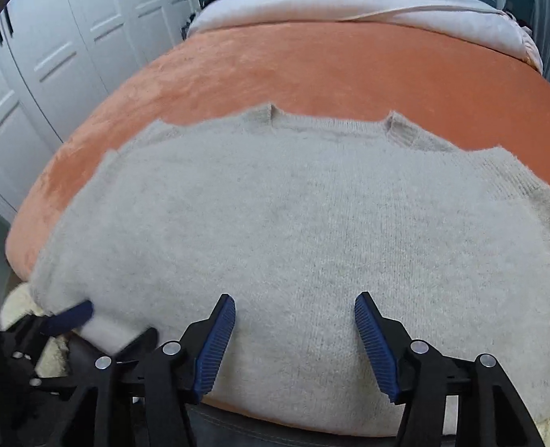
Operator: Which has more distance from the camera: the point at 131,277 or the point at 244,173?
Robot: the point at 244,173
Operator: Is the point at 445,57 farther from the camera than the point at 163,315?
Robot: yes
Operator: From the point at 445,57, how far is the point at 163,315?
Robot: 70.7cm
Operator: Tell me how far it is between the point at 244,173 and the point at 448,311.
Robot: 16.6cm
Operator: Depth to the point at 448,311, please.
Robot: 10.5cm
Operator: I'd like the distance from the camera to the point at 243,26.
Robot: 72.0cm
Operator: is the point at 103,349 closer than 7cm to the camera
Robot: no
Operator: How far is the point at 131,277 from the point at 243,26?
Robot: 96.5cm
